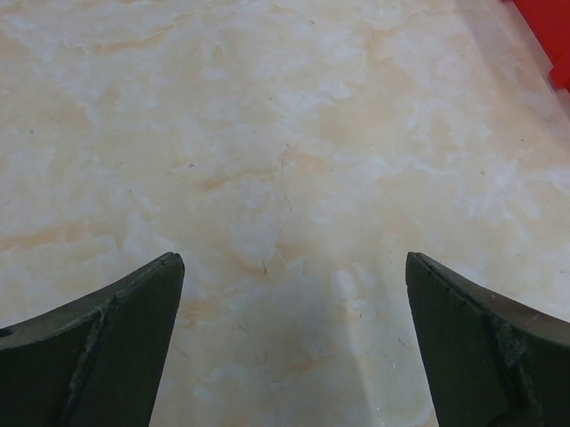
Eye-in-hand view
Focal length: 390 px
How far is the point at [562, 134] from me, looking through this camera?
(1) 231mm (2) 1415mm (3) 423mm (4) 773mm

1

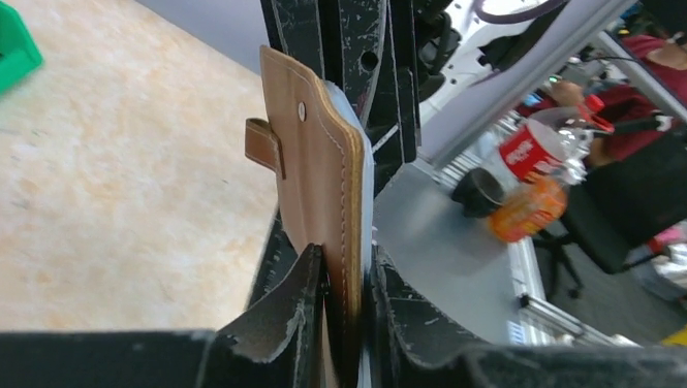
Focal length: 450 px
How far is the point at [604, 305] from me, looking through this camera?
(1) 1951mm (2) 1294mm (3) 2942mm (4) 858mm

3

